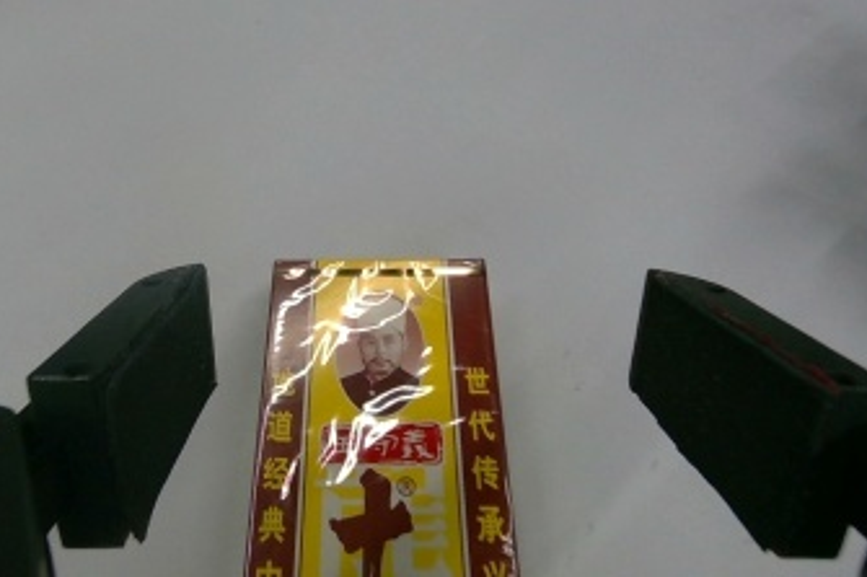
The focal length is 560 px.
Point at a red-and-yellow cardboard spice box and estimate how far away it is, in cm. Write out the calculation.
Location: (381, 469)
Edge pixels: (260, 417), (500, 417)
Size in the image = 500 − 260 = 240 px
Actual size ≈ 5.7 cm
Distance = focal length × actual size ÷ size in the image = 560 × 5.7 ÷ 240 = 13.3 cm
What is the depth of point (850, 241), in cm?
18.1
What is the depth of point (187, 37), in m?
0.237
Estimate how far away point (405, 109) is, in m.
0.214
